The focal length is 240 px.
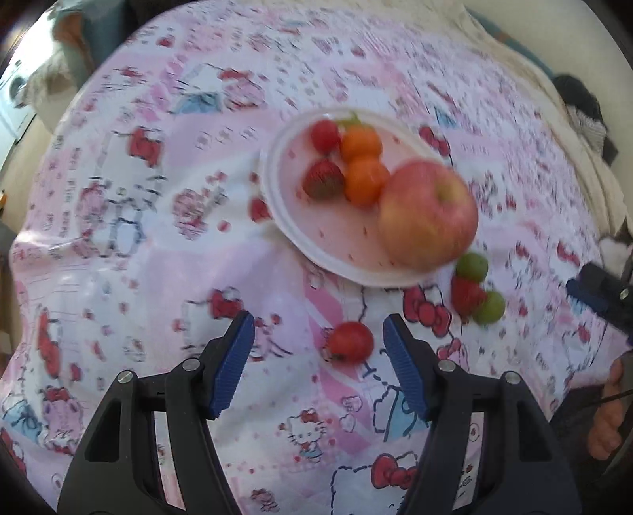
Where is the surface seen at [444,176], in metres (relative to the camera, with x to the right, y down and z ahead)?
(0.093, -0.057, 0.154)

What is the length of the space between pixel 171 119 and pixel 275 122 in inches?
4.26

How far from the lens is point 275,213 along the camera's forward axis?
172 millimetres

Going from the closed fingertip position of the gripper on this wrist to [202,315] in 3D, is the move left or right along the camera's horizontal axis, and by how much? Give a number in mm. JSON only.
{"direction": "left", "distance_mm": 74}

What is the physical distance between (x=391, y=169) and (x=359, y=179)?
0.243 ft

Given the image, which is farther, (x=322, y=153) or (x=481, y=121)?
(x=481, y=121)

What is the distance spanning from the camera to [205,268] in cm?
15.4

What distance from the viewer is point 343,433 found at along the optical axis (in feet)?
0.42

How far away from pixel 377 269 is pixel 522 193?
11.23 inches

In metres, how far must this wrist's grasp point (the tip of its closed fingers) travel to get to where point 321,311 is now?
0.04

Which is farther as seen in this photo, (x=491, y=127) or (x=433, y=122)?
(x=491, y=127)

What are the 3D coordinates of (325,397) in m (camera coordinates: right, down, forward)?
(0.005, 0.098, 0.146)

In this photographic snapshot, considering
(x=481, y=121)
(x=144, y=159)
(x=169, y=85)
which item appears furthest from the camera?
(x=481, y=121)

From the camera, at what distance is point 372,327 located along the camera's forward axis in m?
0.18

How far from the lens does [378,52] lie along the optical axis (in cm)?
32.3

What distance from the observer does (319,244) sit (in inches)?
7.54

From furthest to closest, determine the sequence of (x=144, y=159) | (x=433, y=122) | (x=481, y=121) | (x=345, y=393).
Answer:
1. (x=481, y=121)
2. (x=433, y=122)
3. (x=144, y=159)
4. (x=345, y=393)

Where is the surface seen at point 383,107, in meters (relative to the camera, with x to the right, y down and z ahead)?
(0.083, -0.186, 0.260)

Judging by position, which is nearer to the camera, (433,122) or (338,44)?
(433,122)

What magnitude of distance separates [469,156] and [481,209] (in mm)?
77

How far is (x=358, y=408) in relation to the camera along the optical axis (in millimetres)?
142

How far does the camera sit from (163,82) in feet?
0.64

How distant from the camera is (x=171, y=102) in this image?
0.620 feet

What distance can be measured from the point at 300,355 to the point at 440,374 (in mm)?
110

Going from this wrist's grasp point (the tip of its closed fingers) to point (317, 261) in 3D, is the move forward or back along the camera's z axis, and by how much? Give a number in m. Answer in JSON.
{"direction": "forward", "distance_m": 0.035}

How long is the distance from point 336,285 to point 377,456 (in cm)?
13.6

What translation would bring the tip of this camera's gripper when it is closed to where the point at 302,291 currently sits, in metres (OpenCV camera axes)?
(-0.011, -0.008, 0.044)
